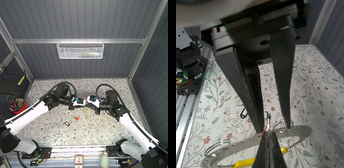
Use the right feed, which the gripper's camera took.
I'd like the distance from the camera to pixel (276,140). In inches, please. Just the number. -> 3.2
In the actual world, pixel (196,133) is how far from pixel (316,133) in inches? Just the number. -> 15.3
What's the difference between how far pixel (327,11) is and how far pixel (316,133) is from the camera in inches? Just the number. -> 10.6
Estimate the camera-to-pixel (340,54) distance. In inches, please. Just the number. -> 22.8
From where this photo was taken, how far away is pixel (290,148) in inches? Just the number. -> 12.5
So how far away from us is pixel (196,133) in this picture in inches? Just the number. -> 13.5
